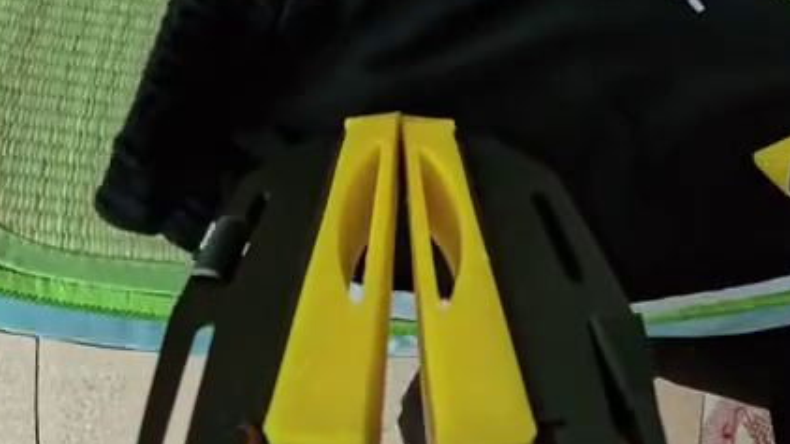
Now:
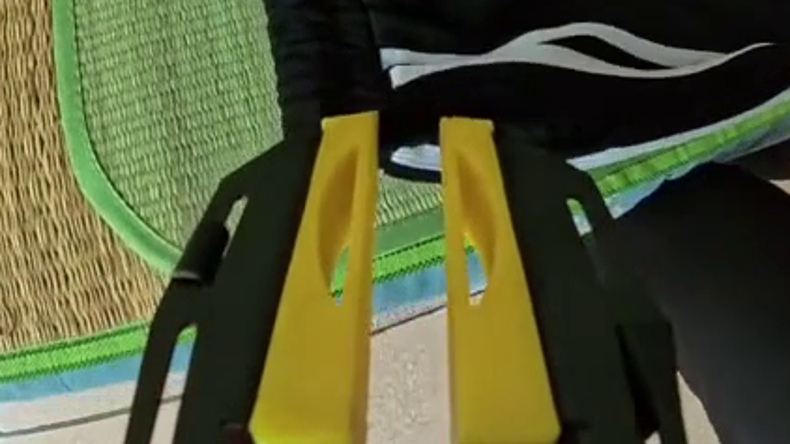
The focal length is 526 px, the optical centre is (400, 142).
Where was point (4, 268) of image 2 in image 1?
out of view
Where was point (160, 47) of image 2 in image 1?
out of view
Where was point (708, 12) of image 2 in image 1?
[636, 183]
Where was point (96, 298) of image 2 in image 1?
out of view
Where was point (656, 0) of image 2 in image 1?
[581, 149]
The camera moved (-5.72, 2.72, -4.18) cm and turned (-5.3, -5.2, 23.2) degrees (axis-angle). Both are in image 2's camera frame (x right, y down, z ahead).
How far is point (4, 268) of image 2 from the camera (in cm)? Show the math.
Match in image 1: out of view, so can't triangulate
Depth ≈ 27.1 cm
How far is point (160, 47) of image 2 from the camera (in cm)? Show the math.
Match in image 1: out of view, so can't triangulate
Depth ≈ 31.5 cm
